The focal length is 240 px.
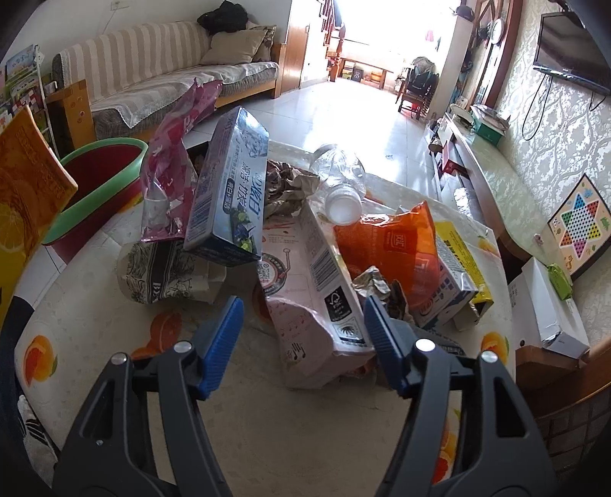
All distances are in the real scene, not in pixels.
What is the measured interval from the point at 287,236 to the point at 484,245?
0.322 metres

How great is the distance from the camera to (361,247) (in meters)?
0.187

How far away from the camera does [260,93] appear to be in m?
2.007

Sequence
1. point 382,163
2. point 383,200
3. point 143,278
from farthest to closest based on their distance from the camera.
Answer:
point 382,163 → point 383,200 → point 143,278

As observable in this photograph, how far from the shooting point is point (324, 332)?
114mm

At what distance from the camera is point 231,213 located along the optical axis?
0.493 ft

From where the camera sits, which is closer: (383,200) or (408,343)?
(408,343)

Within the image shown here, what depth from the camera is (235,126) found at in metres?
0.175

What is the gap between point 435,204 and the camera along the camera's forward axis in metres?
0.345

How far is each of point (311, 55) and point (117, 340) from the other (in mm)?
3217

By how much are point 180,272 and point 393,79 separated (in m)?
4.919

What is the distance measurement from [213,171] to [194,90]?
0.275 feet

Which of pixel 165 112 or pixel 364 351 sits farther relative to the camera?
pixel 165 112

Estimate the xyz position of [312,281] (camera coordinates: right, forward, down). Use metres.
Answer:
(0.006, 0.158, 0.028)

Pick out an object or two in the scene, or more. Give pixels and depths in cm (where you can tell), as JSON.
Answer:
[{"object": "yellow box", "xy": [463, 258]}, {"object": "pink bag", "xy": [172, 164], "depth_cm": 15.5}, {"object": "clear bottle", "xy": [340, 184]}, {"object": "fruit-print tablecloth", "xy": [267, 421], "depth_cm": 12.9}, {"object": "pink carton", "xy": [306, 306], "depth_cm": 13.8}, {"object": "blue-white carton", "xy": [233, 191], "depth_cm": 15.7}]

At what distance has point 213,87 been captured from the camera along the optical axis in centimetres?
16.1

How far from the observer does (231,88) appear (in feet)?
4.389

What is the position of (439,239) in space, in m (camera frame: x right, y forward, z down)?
(0.131, 0.200, 0.000)
